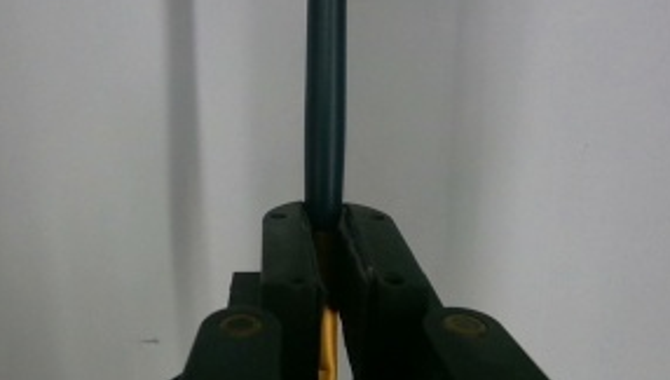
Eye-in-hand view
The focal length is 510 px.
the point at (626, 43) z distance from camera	7.4in
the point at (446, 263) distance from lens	7.1in
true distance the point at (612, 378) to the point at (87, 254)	8.0in
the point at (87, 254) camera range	5.6in
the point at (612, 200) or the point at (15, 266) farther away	the point at (612, 200)
